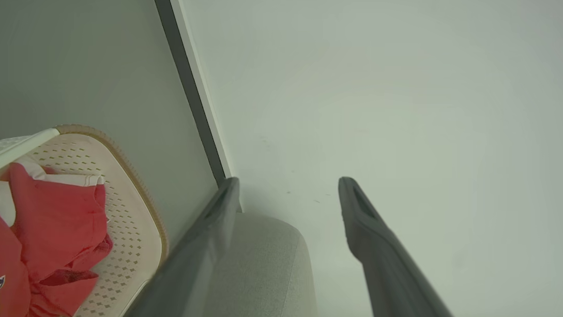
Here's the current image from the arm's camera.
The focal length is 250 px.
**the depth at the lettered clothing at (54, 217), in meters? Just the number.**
0.341

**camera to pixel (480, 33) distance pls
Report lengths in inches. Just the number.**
20.0

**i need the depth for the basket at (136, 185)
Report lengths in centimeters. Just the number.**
36.6

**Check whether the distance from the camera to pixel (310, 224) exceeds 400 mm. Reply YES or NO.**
YES

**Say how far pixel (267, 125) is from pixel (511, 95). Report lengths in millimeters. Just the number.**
578

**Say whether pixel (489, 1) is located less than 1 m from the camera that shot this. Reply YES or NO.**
YES

